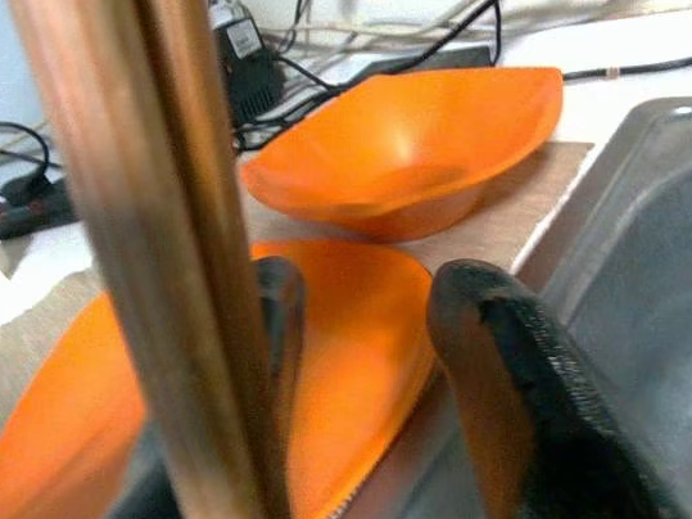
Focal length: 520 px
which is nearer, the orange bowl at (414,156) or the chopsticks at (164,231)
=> the chopsticks
